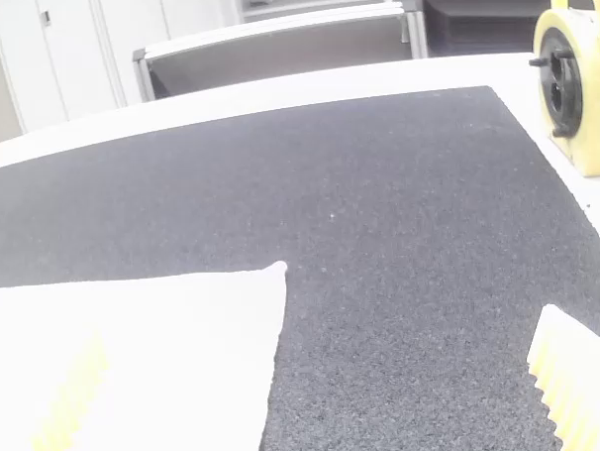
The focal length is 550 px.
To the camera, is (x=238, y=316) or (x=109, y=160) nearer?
(x=238, y=316)

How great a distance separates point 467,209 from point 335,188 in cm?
15.2

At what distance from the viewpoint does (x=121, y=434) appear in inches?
13.13

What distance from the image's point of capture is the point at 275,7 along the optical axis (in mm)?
3500

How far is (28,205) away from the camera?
0.759 metres

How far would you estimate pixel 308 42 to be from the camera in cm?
138.8

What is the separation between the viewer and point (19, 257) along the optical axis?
61.1 cm

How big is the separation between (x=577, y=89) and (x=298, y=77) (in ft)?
2.097

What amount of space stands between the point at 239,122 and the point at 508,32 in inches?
73.31

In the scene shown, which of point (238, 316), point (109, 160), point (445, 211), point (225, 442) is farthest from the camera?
point (109, 160)

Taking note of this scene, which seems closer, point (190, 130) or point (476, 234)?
point (476, 234)

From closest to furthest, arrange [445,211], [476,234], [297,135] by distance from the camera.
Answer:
[476,234], [445,211], [297,135]

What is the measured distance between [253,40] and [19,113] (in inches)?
119.12

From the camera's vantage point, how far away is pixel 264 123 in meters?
0.827

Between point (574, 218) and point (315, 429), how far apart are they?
0.309 metres

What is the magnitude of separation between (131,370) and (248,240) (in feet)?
0.617

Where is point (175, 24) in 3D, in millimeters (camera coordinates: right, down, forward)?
(-833, -1344, 3339)

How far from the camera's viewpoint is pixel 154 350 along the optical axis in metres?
0.411

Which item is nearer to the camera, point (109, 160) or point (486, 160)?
point (486, 160)

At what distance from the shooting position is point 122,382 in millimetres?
383

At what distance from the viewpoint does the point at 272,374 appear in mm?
368

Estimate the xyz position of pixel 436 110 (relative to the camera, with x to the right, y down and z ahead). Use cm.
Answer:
(19.2, -16.3, 74.2)

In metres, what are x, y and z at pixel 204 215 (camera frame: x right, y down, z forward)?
(-0.105, -0.011, 0.597)
